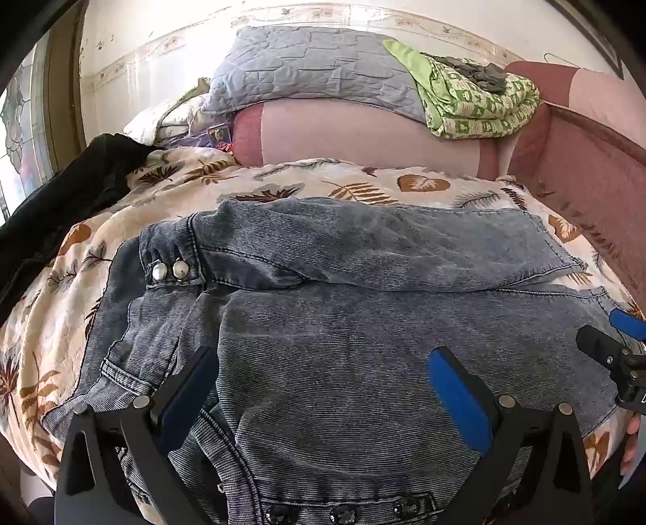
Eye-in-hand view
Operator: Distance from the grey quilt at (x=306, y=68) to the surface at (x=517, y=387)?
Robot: About 69.6 centimeters apart.
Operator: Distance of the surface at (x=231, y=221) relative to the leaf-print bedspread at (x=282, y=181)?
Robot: Around 27.2 centimeters, point to point.
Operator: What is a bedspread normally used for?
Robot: It is used to cover a bed, keeping it neat and protecting the bedding underneath.
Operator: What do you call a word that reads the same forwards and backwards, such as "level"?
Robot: A word that reads the same in both directions is called a palindrome.
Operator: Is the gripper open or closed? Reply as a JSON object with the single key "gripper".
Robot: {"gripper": "open"}
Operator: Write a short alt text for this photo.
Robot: A dark denim garment lies partly folded on a patterned bedspread, with black and blue gripper parts in the foreground.
